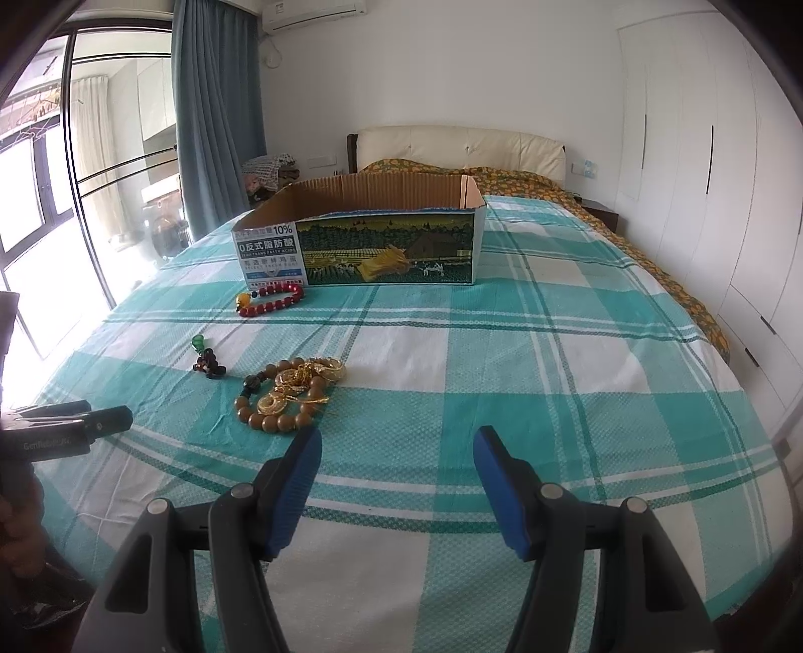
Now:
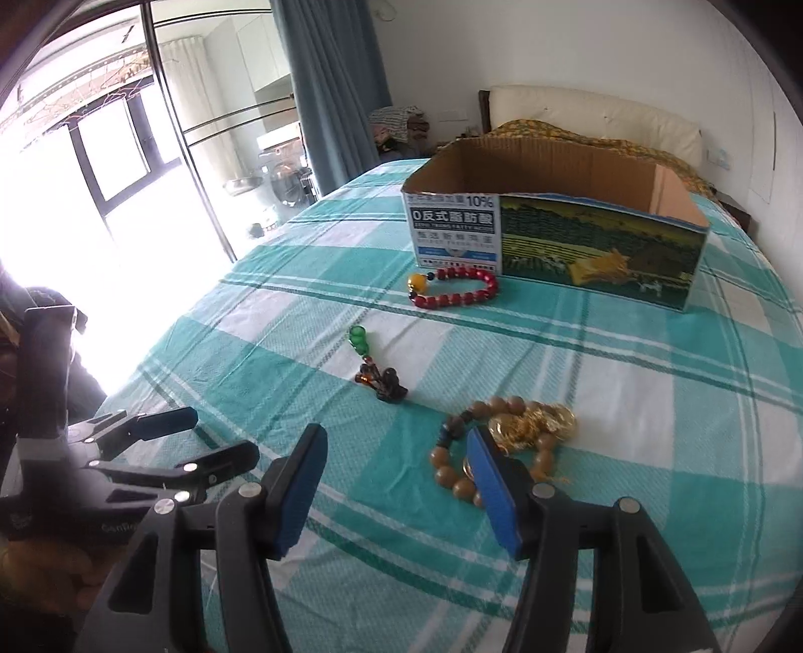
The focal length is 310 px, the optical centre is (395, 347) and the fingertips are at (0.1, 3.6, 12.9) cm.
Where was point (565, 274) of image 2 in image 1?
[356, 274]
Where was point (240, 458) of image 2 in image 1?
[113, 418]
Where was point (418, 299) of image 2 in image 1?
[242, 310]
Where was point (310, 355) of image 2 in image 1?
[166, 360]
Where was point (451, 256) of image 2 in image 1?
[270, 277]
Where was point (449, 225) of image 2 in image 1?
[265, 252]
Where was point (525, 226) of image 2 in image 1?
[317, 243]
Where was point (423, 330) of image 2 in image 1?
[243, 331]
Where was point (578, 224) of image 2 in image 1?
[356, 232]
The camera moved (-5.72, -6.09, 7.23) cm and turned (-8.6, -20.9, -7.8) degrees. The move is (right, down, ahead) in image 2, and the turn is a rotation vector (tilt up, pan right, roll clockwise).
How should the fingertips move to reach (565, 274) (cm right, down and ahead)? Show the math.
Same point in image 1: (356, 274)
Lens distortion: too large to triangulate
Depth by eye ≈ 23.0 cm
Right of the camera ≈ 14.5 cm
Down from the camera ≈ -6.3 cm
Offset = (right, down, depth) - fingertips = (14.5, -6.3, 23.0) - (0.1, 3.6, 12.9) = (14.4, -9.9, 10.1) cm
Between the fingers? no
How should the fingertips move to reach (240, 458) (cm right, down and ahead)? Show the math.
Same point in image 1: (113, 418)
Lens distortion: noticeable, but triangulation still works here
Corrected for the turn = (113, 418) rotated by (8.6, 20.9, 7.8) degrees = (273, 337)
Disparity in y = 337 - 458 = -121 px
Pixels from centre = 337 - 347 = -10 px
Depth = (focal length * move down - pixels from centre * move ahead) / disparity = (310 * (-6.09) - (-10) * 7.23) / (-121) = (-1887.9 - (-72.3)) / (-121) = -1815.6 / (-121) = 15.0 cm
Right of the camera ≈ -8.7 cm
Down from the camera ≈ 6.2 cm
Offset = (right, down, depth) - fingertips = (-8.7, 6.2, 15.0) - (0.1, 3.6, 12.9) = (-8.8, 2.6, 2.1) cm
Between the fingers? no
